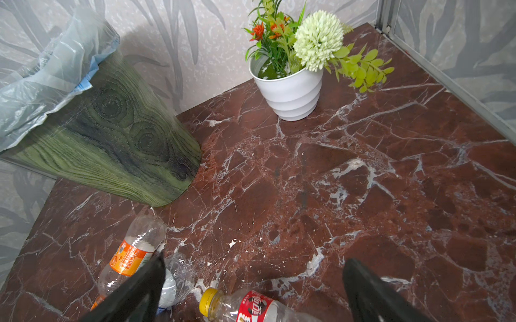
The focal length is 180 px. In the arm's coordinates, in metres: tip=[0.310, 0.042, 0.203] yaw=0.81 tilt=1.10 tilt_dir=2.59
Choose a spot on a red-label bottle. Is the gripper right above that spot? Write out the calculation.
Red-label bottle: pixel (251, 306)
Going straight down, the gripper lands at: (305, 281)
Offset right in the image ≈ -0.057 m
Offset up in the image ≈ -0.024 m
Image right, in the arm's axes = (cos(yaw), sin(yaw)) = (cos(0.81), sin(0.81)) = (0.689, 0.724)
Image up, in the arm's axes = (-sin(yaw), cos(yaw)) = (-0.724, 0.689)
Move = offset right × image right + offset up × image up = -0.057 × (0.689, 0.724) + (-0.024) × (-0.724, 0.689) = (-0.022, -0.058) m
Target = tip + move = (0.310, 0.042) + (-0.022, -0.058) = (0.288, -0.016) m
Distance to move = √((-0.022)² + (-0.058)²) = 0.062 m
Lined up (within 0.02 m)? 0.062 ≥ 0.02, so no
